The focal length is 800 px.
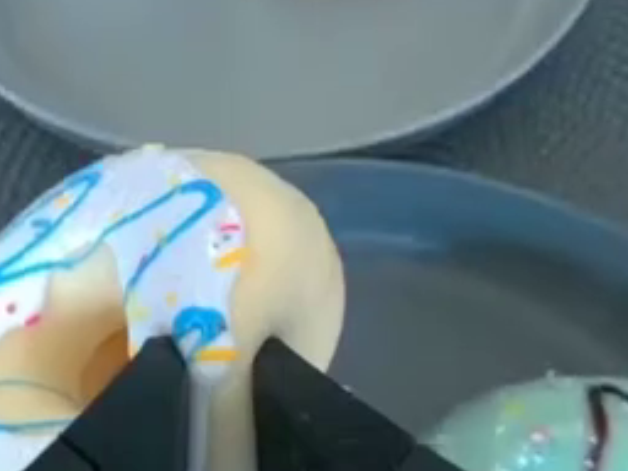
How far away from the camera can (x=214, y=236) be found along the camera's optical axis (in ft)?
0.379

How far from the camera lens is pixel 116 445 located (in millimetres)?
72

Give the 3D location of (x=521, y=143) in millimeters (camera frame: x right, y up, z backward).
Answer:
(50, 23, -216)

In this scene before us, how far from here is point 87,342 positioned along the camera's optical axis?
117 millimetres

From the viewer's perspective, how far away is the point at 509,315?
0.185m

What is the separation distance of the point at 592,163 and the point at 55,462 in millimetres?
176

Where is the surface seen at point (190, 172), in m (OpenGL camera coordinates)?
(-0.020, 0.010, -0.125)

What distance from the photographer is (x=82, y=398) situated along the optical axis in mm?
113

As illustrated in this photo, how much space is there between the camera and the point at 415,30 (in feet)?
0.753

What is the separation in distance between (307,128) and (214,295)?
0.357ft

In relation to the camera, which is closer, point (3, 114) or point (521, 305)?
point (521, 305)

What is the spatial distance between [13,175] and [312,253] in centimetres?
11.3

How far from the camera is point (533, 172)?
211 mm

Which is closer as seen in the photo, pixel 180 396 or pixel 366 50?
pixel 180 396

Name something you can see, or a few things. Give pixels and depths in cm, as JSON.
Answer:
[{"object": "cream donut", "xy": [96, 342], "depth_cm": 11.7}]

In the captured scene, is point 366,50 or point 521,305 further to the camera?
point 366,50

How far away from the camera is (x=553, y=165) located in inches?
8.39

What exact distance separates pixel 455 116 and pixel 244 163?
0.076 metres
